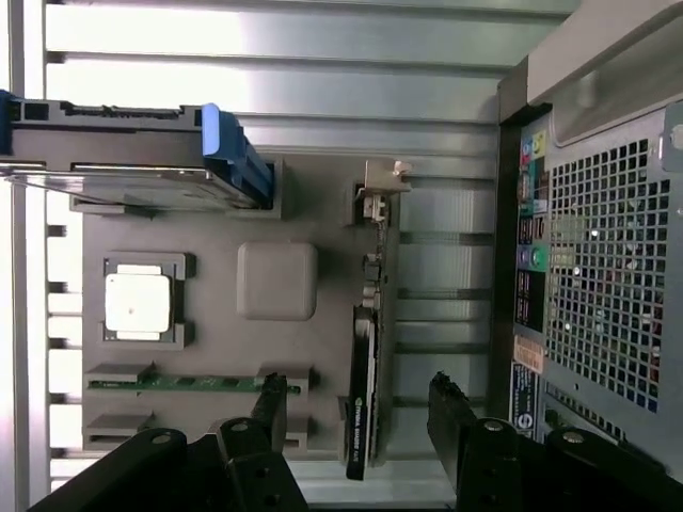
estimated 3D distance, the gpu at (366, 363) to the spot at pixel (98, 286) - 0.195 metres
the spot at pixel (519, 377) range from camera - 0.289 metres
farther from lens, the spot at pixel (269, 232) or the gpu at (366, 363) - the spot at pixel (269, 232)
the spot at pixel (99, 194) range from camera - 0.204 metres
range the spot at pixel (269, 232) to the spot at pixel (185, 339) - 0.092 metres
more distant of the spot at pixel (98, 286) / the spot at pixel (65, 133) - the spot at pixel (98, 286)
